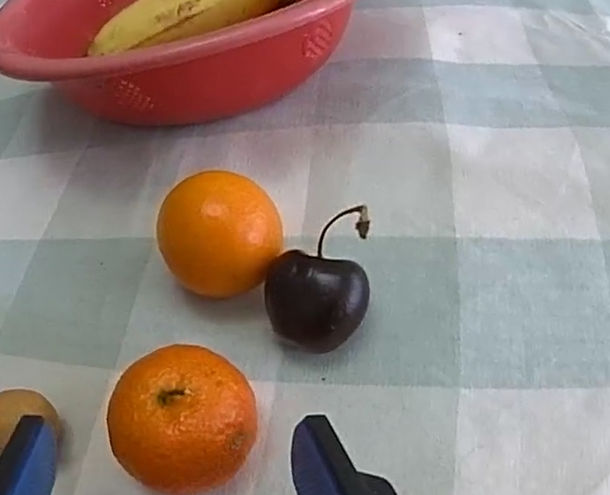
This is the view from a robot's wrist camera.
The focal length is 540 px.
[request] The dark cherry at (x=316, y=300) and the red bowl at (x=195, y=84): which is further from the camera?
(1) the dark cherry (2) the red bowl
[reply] (2) the red bowl
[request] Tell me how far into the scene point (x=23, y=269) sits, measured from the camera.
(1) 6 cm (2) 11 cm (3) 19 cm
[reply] (3) 19 cm
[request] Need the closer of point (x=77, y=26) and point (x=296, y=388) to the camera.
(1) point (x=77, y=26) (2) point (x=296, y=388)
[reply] (2) point (x=296, y=388)
